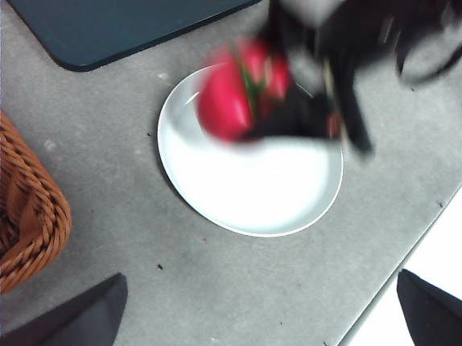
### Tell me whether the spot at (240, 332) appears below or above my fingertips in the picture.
below

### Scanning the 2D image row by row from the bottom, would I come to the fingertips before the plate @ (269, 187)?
yes

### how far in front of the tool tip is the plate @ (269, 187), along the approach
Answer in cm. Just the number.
23.3

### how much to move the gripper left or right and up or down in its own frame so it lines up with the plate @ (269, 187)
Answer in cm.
0.4 right / 4.9 down

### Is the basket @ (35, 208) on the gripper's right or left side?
left

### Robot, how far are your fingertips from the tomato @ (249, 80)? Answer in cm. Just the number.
15.7

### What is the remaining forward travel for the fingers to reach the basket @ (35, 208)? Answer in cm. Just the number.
11.0

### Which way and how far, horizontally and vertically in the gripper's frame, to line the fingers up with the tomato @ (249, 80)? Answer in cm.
1.0 left / 5.6 up

